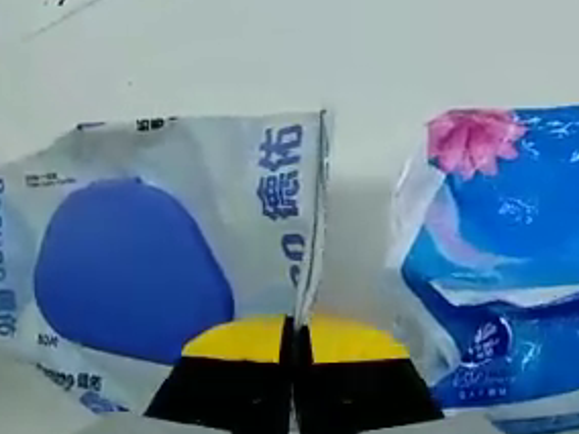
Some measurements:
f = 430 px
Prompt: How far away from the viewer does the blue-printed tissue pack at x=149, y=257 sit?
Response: approx. 154 mm

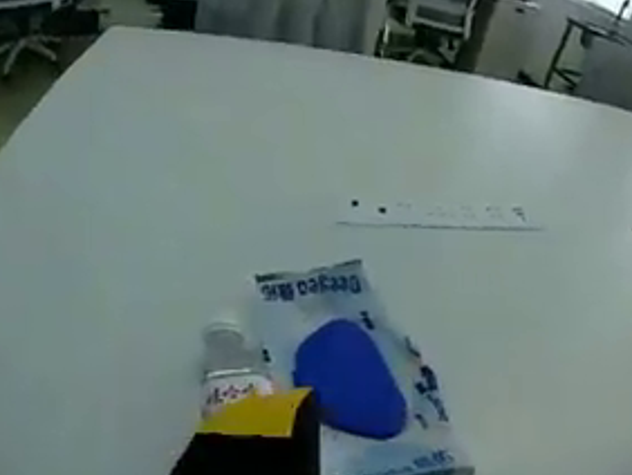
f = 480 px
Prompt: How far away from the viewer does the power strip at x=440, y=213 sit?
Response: approx. 566 mm

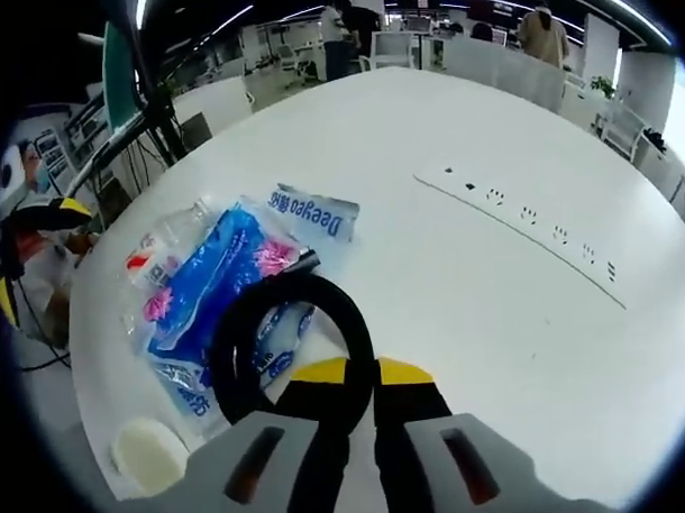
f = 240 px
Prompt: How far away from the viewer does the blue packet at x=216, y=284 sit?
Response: approx. 144 mm

